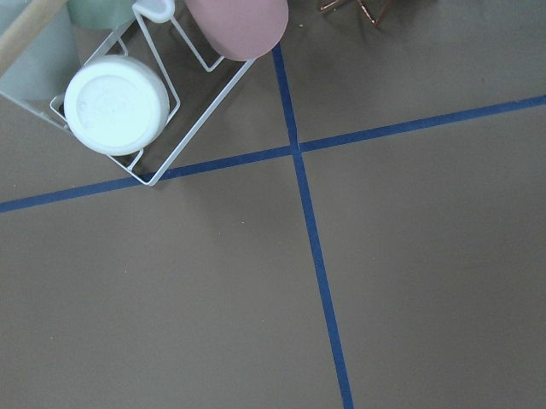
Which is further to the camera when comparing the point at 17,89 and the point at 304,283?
the point at 304,283

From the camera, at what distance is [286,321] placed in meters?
0.401

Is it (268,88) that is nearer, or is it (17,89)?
(17,89)

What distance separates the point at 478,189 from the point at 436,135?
0.070 m

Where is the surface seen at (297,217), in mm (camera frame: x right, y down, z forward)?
(25, 11, 407)

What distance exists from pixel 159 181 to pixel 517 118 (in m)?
0.378

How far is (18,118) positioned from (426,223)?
0.438 meters

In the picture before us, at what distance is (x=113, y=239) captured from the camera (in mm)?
406

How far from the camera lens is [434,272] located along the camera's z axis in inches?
15.89

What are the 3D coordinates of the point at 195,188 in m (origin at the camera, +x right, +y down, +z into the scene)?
(-0.080, -0.019, 0.409)

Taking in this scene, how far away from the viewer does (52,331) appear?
401 mm

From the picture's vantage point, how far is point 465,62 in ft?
1.363

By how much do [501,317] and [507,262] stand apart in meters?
0.056

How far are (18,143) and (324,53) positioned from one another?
0.334 meters

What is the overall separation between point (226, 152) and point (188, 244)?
0.102 m

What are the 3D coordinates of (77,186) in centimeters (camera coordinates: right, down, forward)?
(-20.2, -2.1, 40.9)

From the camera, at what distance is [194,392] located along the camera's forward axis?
0.397 metres

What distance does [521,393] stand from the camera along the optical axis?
1.299ft

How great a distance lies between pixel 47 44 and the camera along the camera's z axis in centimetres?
29.8

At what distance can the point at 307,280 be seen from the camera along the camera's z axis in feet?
1.324

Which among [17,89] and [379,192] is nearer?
[17,89]
